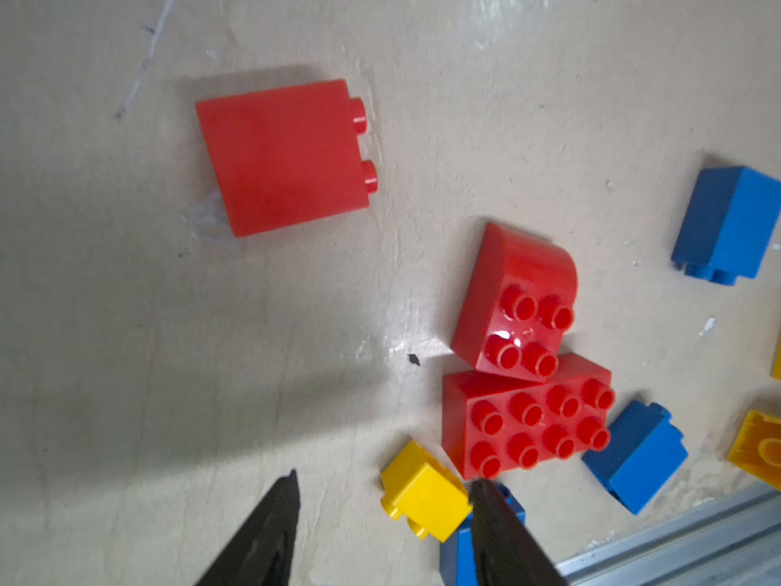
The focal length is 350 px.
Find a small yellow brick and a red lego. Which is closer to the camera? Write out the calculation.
Small yellow brick: pixel (425, 491), depth ≈ 12.9 cm
Red lego: pixel (294, 173), depth ≈ 9.4 cm
Depths: 9.4 < 12.9
Closer to the camera: red lego
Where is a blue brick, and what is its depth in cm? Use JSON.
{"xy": [736, 201], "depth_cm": 14.1}
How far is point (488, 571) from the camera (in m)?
0.082
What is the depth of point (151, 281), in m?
0.103
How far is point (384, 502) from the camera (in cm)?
13.1
